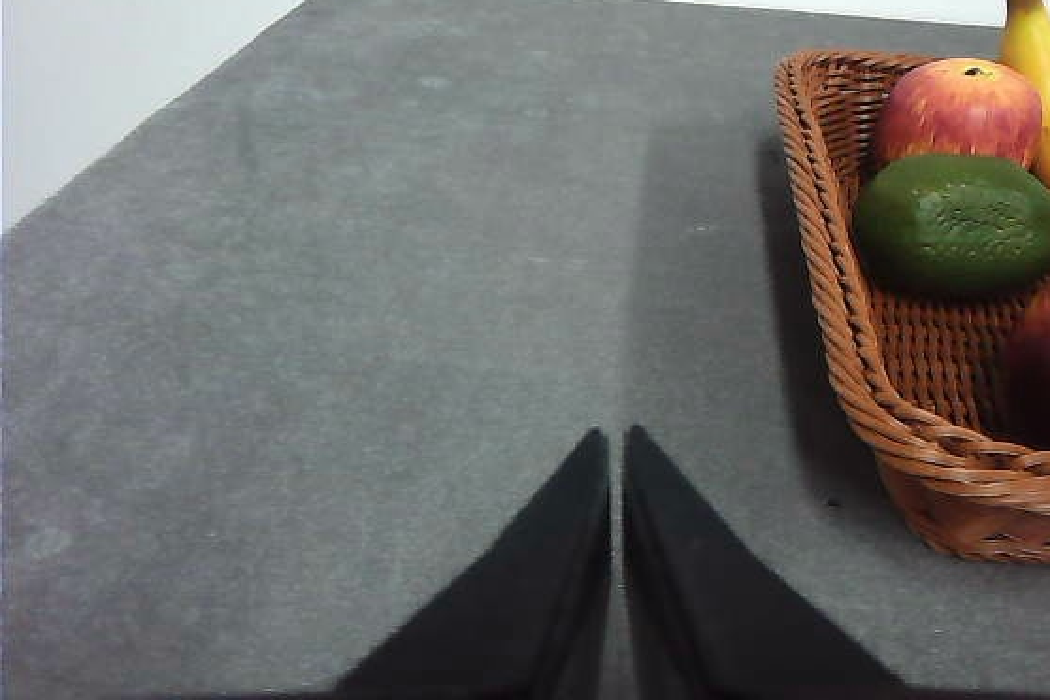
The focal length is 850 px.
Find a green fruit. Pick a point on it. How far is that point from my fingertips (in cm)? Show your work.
Where the fingertips would meet: pixel (624, 454), depth ≈ 12.3 cm
Green fruit: pixel (949, 227), depth ≈ 32.0 cm
Ahead = object depth − fingertip depth = 32.0 − 12.3 = 19.7 cm
Right of the fingertips ≈ 12.2 cm
Down from the fingertips ≈ -3.7 cm
Total distance = √(ahead² + right² + down²) = √(19.7² + 12.2² + (-3.7)²) = 23.5 cm
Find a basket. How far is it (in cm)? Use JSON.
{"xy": [915, 378], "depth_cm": 30.7}
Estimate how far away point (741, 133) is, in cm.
49.7
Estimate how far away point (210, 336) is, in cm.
31.4
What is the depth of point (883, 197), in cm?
33.5
